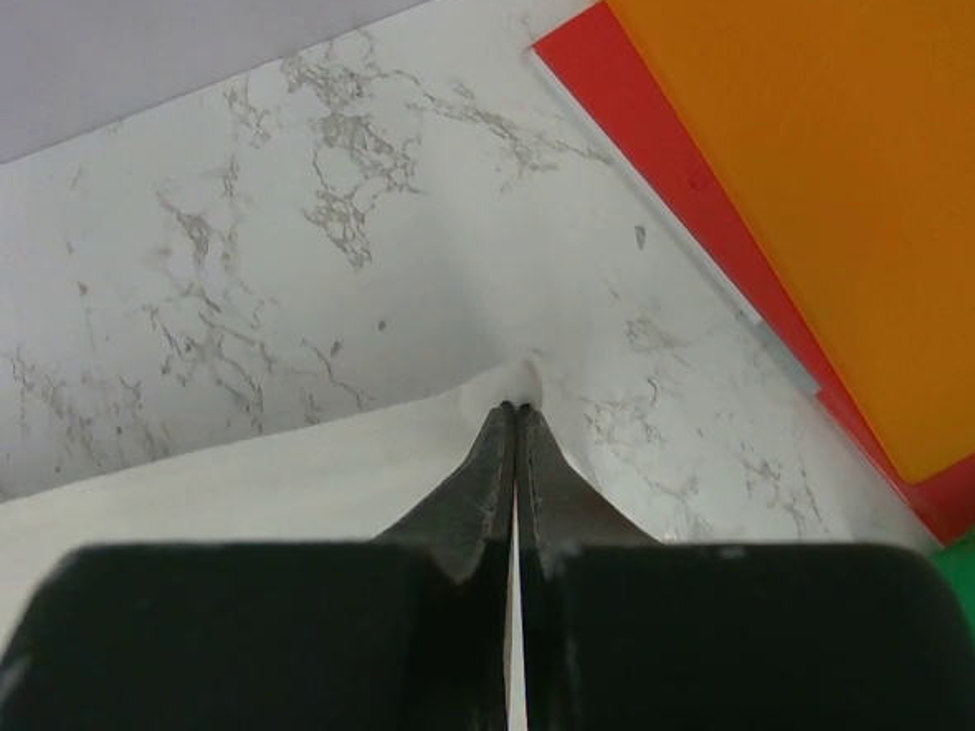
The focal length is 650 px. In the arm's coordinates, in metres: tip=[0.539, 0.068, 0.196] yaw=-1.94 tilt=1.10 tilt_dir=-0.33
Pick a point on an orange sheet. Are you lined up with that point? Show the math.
Orange sheet: at (893, 169)
Spot straight below the gripper: (548, 458)
Gap right in the picture ≈ 0.173 m
Gap up in the picture ≈ 0.138 m
Picture right, in the arm's axes = (cos(yaw), sin(yaw)) = (cos(-1.94), sin(-1.94)) = (-0.361, -0.933)
Picture up, in the arm's axes = (-sin(yaw), cos(yaw)) = (0.933, -0.361)
Move = gap right * picture right + gap up * picture up = 0.173 * (-0.361, -0.933) + 0.138 * (0.933, -0.361) = (0.066, -0.211) m
Goal = tip + move = (0.539, 0.068) + (0.066, -0.211) = (0.605, -0.143) m
Length of the move = sqrt(0.066^2 + (-0.211)^2) = 0.221 m
Lined up (within 0.02 m)? 0.221 >= 0.02, so no
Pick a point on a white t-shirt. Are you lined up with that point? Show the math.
White t-shirt: at (250, 467)
Spot straight below the gripper: (548, 458)
Gap right in the picture ≈ -0.152 m
Gap up in the picture ≈ -0.002 m
Picture right, in the arm's axes = (cos(yaw), sin(yaw)) = (cos(-1.94), sin(-1.94)) = (-0.361, -0.933)
Picture up, in the arm's axes = (-sin(yaw), cos(yaw)) = (0.933, -0.361)
Move = gap right * picture right + gap up * picture up = -0.152 * (-0.361, -0.933) + (-0.002) * (0.933, -0.361) = (0.053, 0.143) m
Goal = tip + move = (0.539, 0.068) + (0.053, 0.143) = (0.592, 0.211) m
Length of the move = sqrt(0.053^2 + 0.143^2) = 0.153 m
Lined up (within 0.02 m)? 0.153 >= 0.02, so no
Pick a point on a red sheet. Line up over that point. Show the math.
Red sheet: at (661, 103)
Spot straight below the gripper: (548, 458)
Gap right in the picture ≈ 0.062 m
Gap up in the picture ≈ 0.180 m
Picture right, in the arm's axes = (cos(yaw), sin(yaw)) = (cos(-1.94), sin(-1.94)) = (-0.361, -0.933)
Picture up, in the arm's axes = (-sin(yaw), cos(yaw)) = (0.933, -0.361)
Move = gap right * picture right + gap up * picture up = 0.062 * (-0.361, -0.933) + 0.180 * (0.933, -0.361) = (0.146, -0.123) m
Goal = tip + move = (0.539, 0.068) + (0.146, -0.123) = (0.685, -0.055) m
Length of the move = sqrt(0.146^2 + (-0.123)^2) = 0.191 m
Lined up before the move (within 0.02 m)? 0.191 >= 0.02, so no
